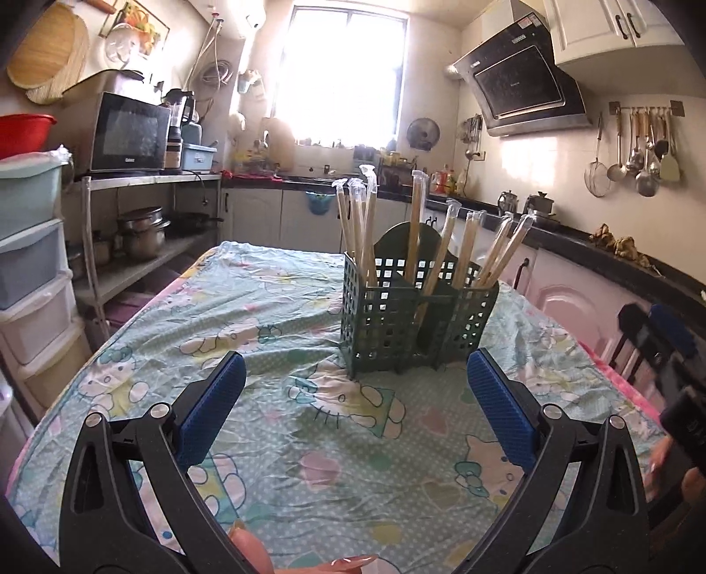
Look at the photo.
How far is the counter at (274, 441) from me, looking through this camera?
It's 0.188 m away.
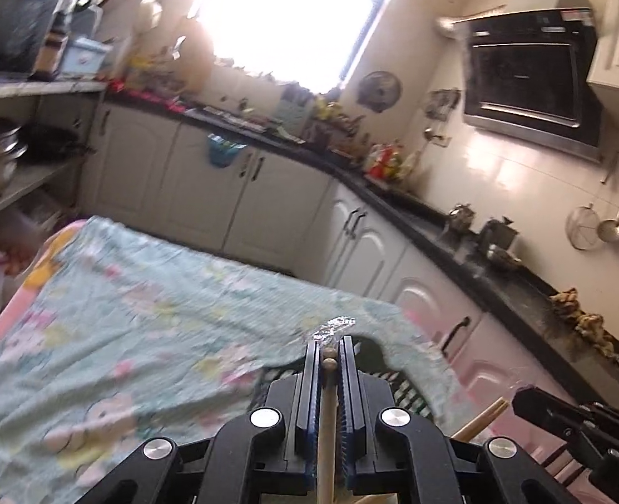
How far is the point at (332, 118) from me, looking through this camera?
It's 2.074 m away.
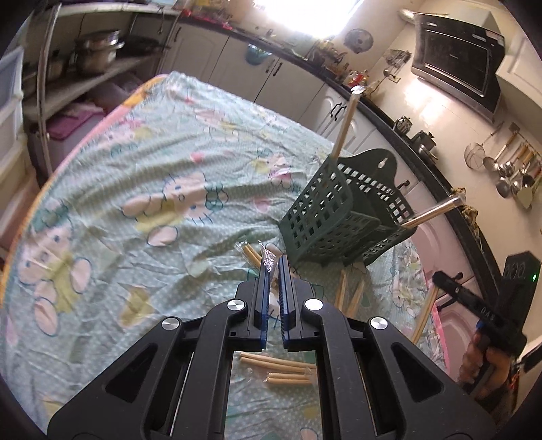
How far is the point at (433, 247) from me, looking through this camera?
It's 0.505 m away.
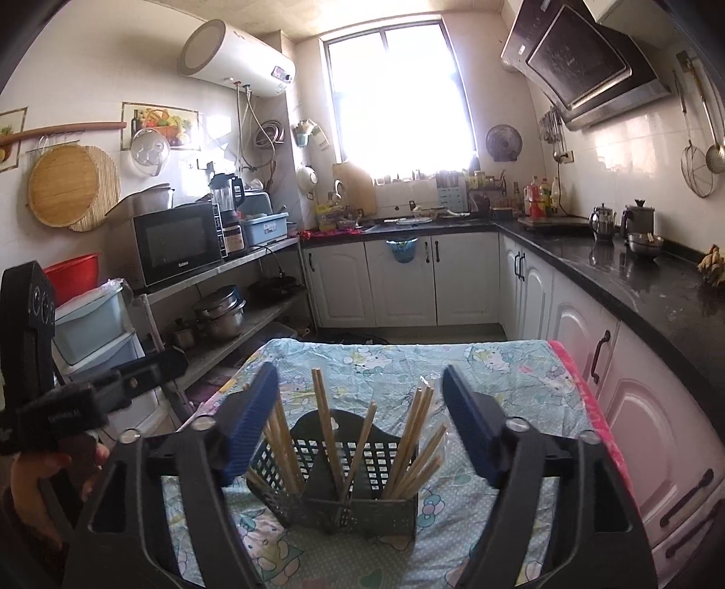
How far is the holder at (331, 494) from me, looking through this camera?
It's 0.255 m away.
